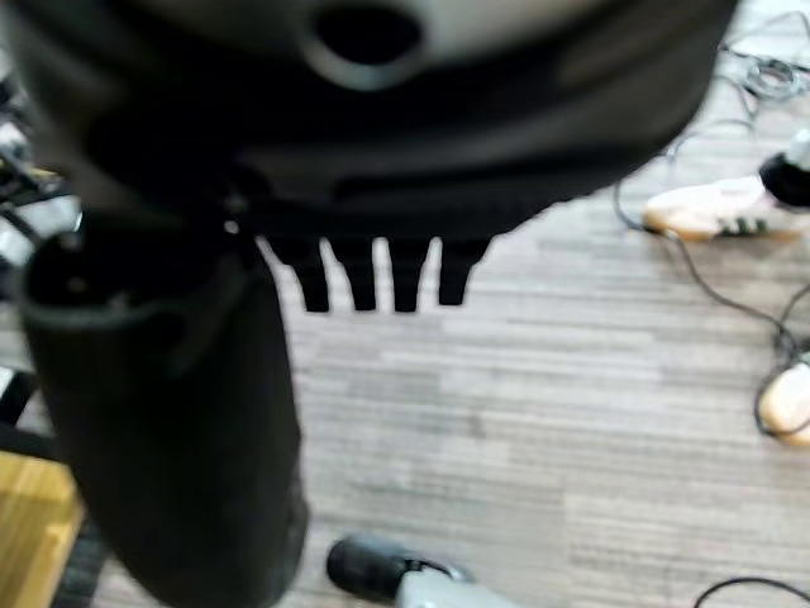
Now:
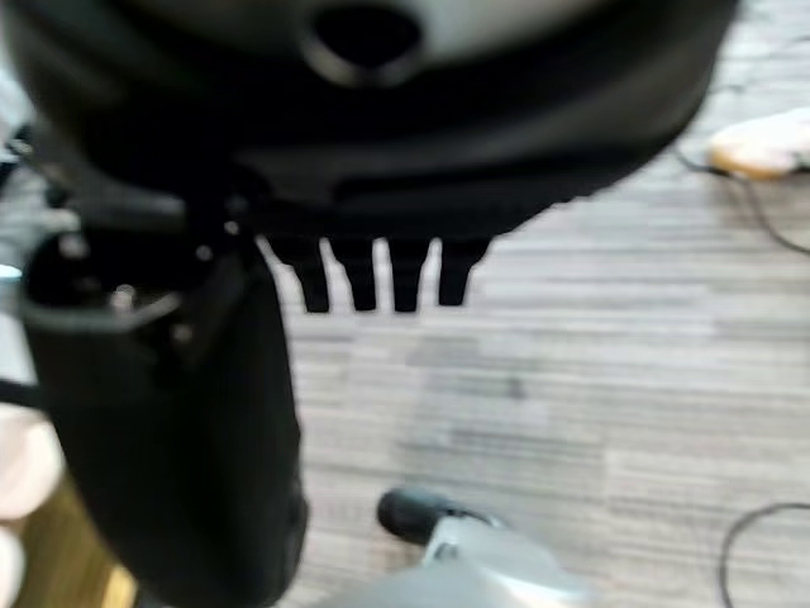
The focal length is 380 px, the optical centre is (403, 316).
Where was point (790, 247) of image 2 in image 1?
[722, 302]
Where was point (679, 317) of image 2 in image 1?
[628, 361]
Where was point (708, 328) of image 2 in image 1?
[654, 374]
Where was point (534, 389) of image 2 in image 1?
[495, 429]
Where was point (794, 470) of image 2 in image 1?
[740, 514]
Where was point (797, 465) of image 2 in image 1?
[743, 509]
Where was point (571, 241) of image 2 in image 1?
[528, 285]
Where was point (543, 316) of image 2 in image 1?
[503, 355]
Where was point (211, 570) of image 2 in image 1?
on the gripper
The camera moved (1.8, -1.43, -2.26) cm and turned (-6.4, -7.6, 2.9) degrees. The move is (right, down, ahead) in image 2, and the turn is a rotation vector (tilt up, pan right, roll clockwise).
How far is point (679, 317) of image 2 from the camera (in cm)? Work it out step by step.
In image 1: (628, 361)
Lens distortion: small
Without the rotation = (628, 361) rotated by (6.4, 7.6, -2.9) degrees = (702, 307)
Parallax in x = 702 − 679 = 23 px
Pixels from centre = 702 − 403 = 299 px
Depth = (focal length × move right − pixels from centre × move ahead) / parallax = (380 × 1.8 − 299 × (-2.26)) / 23 = (684 − (-675.74)) / 23 = 1359.74 / 23 = 59.1 cm
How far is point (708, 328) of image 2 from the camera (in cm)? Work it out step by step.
In image 1: (654, 374)
Lens distortion: small
Without the rotation = (654, 374) rotated by (6.4, 7.6, -2.9) degrees = (733, 320)
Parallax in x = 733 − 708 = 25 px
Pixels from centre = 733 − 403 = 330 px
Depth = (focal length × move right − pixels from centre × move ahead) / parallax = (380 × 1.8 − 330 × (-2.26)) / 25 = (684 − (-745.8)) / 25 = 1429.8 / 25 = 57.2 cm
